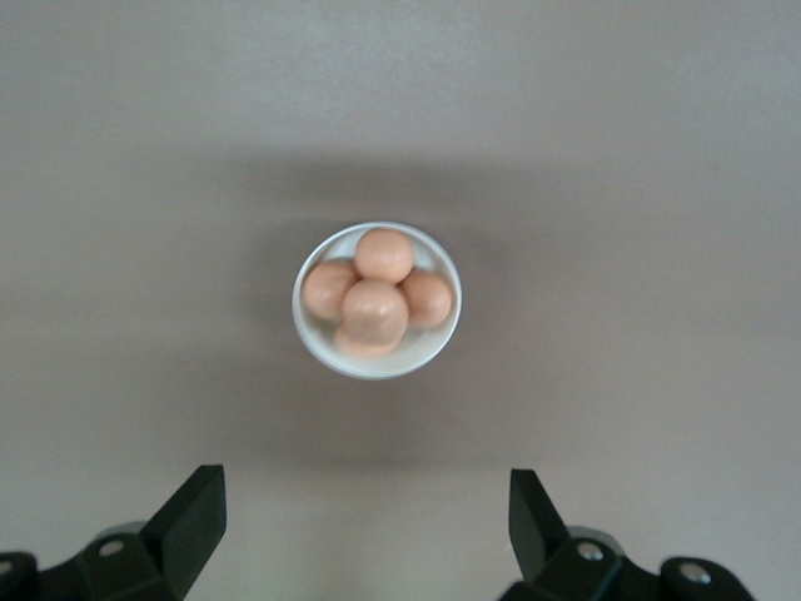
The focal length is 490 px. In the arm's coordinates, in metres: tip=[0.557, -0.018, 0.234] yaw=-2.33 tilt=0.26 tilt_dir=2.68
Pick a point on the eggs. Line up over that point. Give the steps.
Eggs: pixel (374, 301)
Where the gripper would land: (364, 296)
Error right in the image ~ 0.007 m
Error up in the image ~ -0.003 m
Image right, in the arm's axes = (cos(yaw), sin(yaw)) = (cos(-2.33), sin(-2.33)) = (-0.688, -0.725)
Image up, in the arm's axes = (-sin(yaw), cos(yaw)) = (0.725, -0.688)
Move = error right * image right + error up * image up = 0.007 * (-0.688, -0.725) + (-0.003) * (0.725, -0.688) = (-0.007, -0.003) m
New position = tip + move = (0.557, -0.018) + (-0.007, -0.003) = (0.550, -0.021) m
Distance to move = sqrt((-0.007)**2 + (-0.003)**2) = 0.008 m
Lined up before moving (within 0.02 m)? 0.008 < 0.02, so yes
